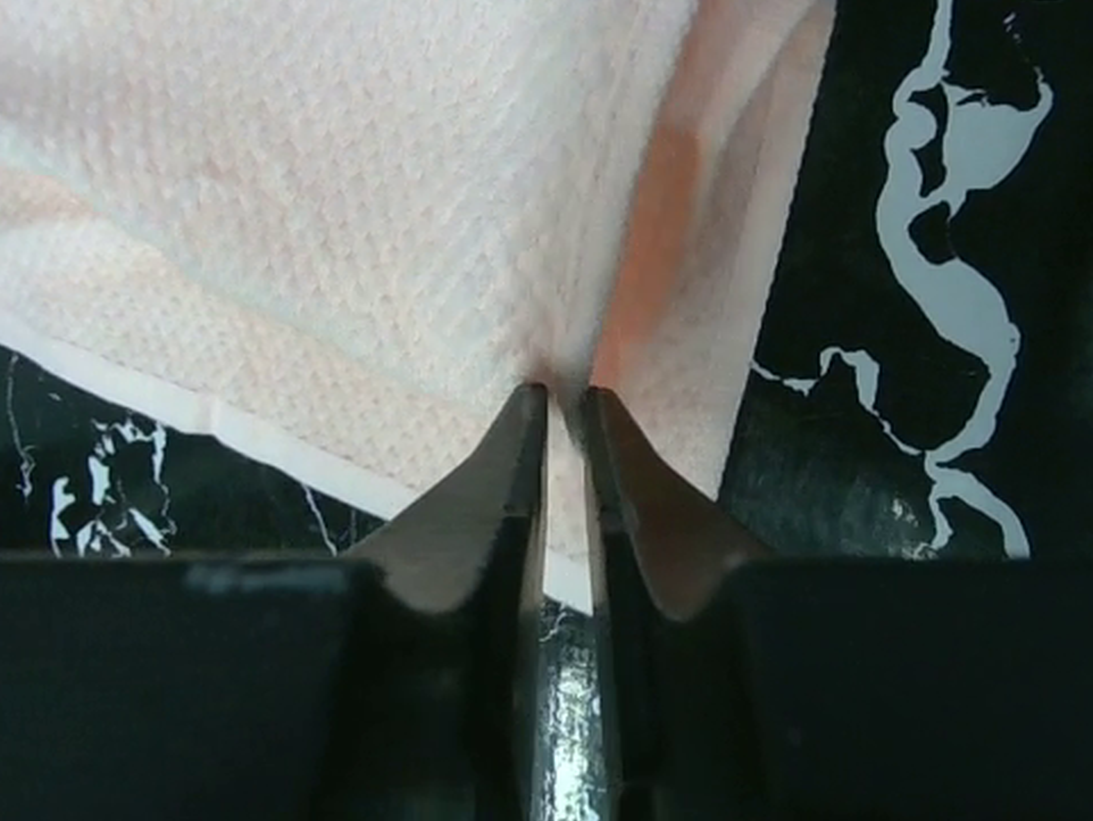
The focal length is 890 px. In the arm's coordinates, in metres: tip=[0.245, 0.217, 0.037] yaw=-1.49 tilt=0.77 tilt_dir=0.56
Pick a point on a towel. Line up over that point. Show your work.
Towel: pixel (321, 92)
Going straight down, the gripper lands at: (565, 409)
Gap right in the picture ≈ -0.051 m
Gap up in the picture ≈ 0.053 m
Picture right, in the arm's axes = (cos(yaw), sin(yaw)) = (cos(-1.49), sin(-1.49)) = (0.081, -0.997)
Picture up, in the arm's axes = (-sin(yaw), cos(yaw)) = (0.997, 0.081)
Move = gap right × picture right + gap up × picture up = -0.051 × (0.081, -0.997) + 0.053 × (0.997, 0.081) = (0.049, 0.055) m
Goal = tip + move = (0.245, 0.217) + (0.049, 0.055) = (0.294, 0.272) m
Distance to move = √(0.049² + 0.055²) = 0.074 m
Lined up before moving (within 0.02 m)? 0.074 ≥ 0.02, so no
